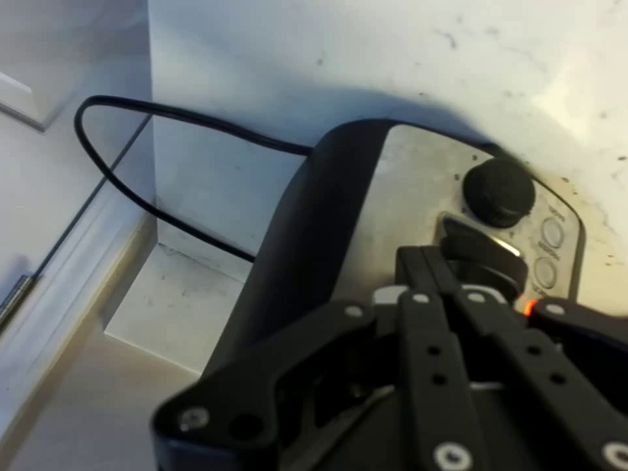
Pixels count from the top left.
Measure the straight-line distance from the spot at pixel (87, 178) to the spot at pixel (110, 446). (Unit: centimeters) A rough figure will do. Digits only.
29

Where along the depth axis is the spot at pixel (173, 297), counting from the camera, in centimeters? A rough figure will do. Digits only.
52

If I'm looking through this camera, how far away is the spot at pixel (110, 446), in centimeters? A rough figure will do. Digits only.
48

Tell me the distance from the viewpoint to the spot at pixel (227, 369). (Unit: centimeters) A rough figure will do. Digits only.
10

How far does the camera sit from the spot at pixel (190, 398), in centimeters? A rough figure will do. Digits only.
9

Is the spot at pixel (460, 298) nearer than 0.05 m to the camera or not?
No

